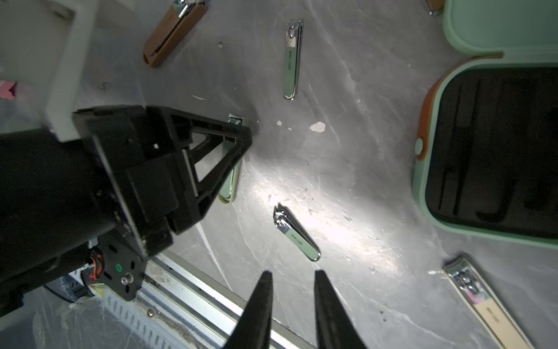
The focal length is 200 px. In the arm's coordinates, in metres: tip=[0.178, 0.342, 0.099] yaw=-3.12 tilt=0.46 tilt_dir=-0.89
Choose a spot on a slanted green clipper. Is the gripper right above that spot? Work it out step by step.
Slanted green clipper: pixel (297, 234)
Going straight down, the gripper lands at: (312, 220)
Offset right in the picture ≈ -0.014 m
Offset up in the picture ≈ -0.014 m
Picture right, in the arm's axes = (cos(yaw), sin(yaw)) = (cos(-3.12), sin(-3.12)) = (-1.000, -0.022)
Picture up, in the arm's axes = (-sin(yaw), cos(yaw)) = (0.022, -1.000)
Move = offset right · picture right + offset up · picture up = -0.014 · (-1.000, -0.022) + (-0.014) · (0.022, -1.000) = (0.014, 0.014) m
Target = tip + move = (0.178, 0.342) + (0.014, 0.014) = (0.192, 0.356) m
Distance to move = √(0.014² + 0.014²) = 0.01980 m
Lined up (within 0.02 m)? 0.01980 < 0.02, so yes
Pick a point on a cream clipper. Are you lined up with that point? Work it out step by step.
Cream clipper: pixel (489, 305)
Going straight down, the gripper lands at: (312, 220)
Offset right in the picture ≈ 0.137 m
Offset up in the picture ≈ -0.051 m
Picture right, in the arm's axes = (cos(yaw), sin(yaw)) = (cos(-3.12), sin(-3.12)) = (-1.000, -0.022)
Picture up, in the arm's axes = (-sin(yaw), cos(yaw)) = (0.022, -1.000)
Move = offset right · picture right + offset up · picture up = 0.137 · (-1.000, -0.022) + (-0.051) · (0.022, -1.000) = (-0.138, 0.048) m
Target = tip + move = (0.178, 0.342) + (-0.138, 0.048) = (0.040, 0.390) m
Distance to move = √((-0.138)² + 0.048²) = 0.146 m
Lined up (within 0.02 m)? 0.146 ≥ 0.02, so no
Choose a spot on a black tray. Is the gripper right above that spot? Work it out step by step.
Black tray: pixel (495, 144)
Going straight down, the gripper lands at: (312, 220)
Offset right in the picture ≈ 0.122 m
Offset up in the picture ≈ 0.064 m
Picture right, in the arm's axes = (cos(yaw), sin(yaw)) = (cos(-3.12), sin(-3.12)) = (-1.000, -0.022)
Picture up, in the arm's axes = (-sin(yaw), cos(yaw)) = (0.022, -1.000)
Move = offset right · picture right + offset up · picture up = 0.122 · (-1.000, -0.022) + 0.064 · (0.022, -1.000) = (-0.121, -0.067) m
Target = tip + move = (0.178, 0.342) + (-0.121, -0.067) = (0.057, 0.275) m
Distance to move = √((-0.121)² + (-0.067)²) = 0.138 m
Lined up (within 0.02 m)? 0.138 ≥ 0.02, so no
